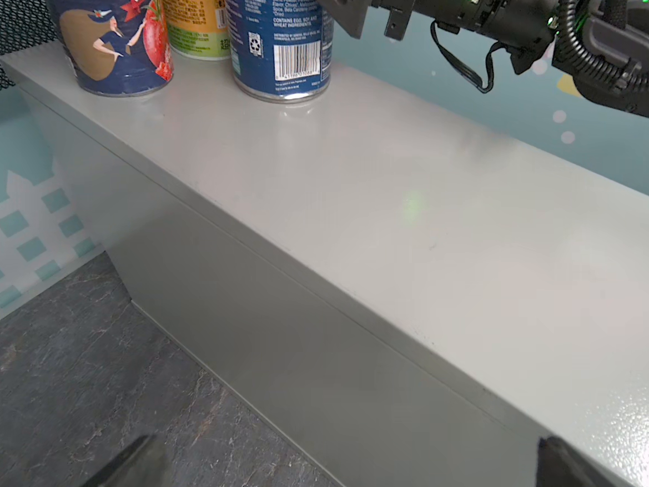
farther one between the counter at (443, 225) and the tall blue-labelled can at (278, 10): The tall blue-labelled can.
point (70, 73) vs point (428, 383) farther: Point (70, 73).
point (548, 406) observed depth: 0.16 m.
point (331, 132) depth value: 0.29 m.
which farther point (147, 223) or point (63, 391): Point (63, 391).
